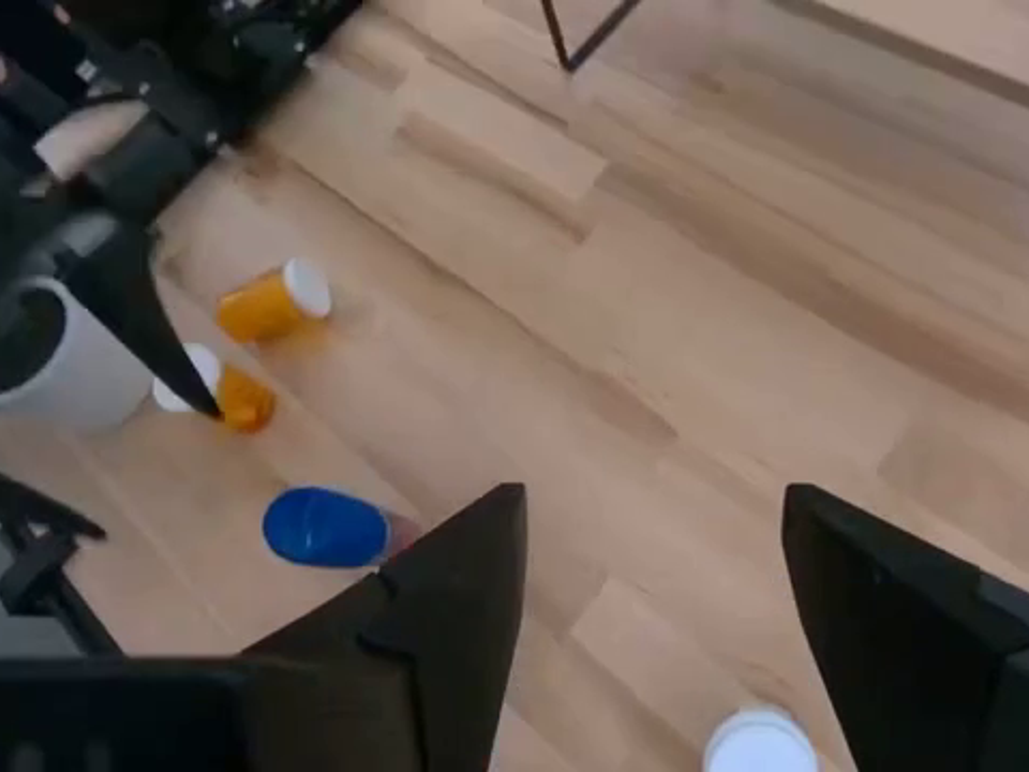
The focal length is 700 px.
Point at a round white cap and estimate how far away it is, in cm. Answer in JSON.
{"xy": [305, 279], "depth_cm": 49.0}
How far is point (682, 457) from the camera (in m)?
0.42
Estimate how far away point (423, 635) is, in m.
0.06
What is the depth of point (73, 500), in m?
0.50
